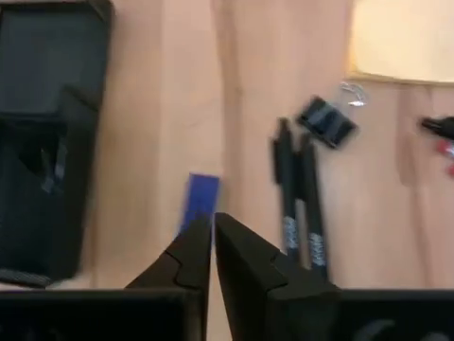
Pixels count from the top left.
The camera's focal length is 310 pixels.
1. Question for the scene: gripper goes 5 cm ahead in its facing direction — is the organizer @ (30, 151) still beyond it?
Yes
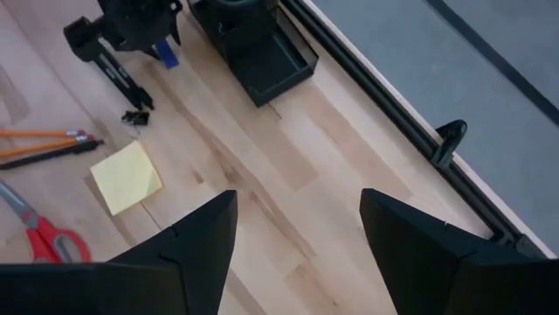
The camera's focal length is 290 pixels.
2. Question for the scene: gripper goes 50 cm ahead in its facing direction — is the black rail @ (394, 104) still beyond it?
No
